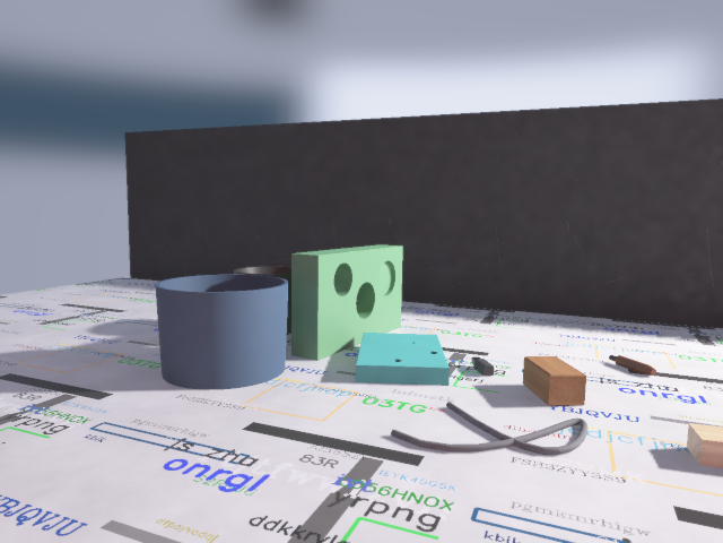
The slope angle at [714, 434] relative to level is 1 deg.
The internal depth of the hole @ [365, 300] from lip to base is 2.1 centimeters.
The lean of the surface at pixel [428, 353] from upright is 89 deg.
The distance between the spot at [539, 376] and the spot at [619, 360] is 14.7 centimeters.
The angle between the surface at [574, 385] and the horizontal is 90 deg.
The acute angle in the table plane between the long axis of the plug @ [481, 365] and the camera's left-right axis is 81 deg.
